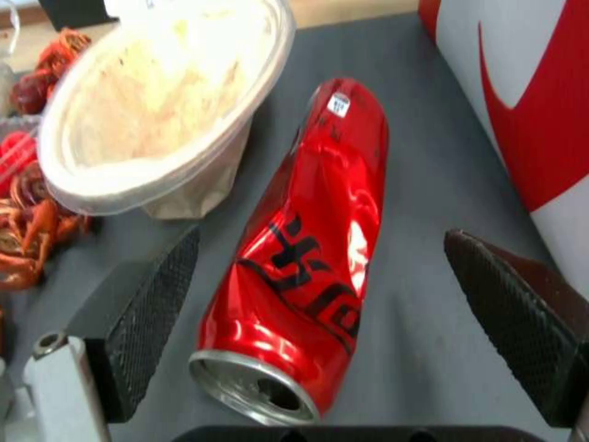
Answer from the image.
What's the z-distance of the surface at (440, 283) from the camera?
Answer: 0.159 m.
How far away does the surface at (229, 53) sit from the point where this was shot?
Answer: 0.258 m.
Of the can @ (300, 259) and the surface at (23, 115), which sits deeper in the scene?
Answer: The surface at (23, 115).
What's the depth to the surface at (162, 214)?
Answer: 0.204 m.
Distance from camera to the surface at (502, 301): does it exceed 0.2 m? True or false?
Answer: False.
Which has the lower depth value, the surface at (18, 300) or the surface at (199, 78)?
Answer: The surface at (18, 300).
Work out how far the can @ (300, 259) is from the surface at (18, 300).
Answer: 0.199 m.
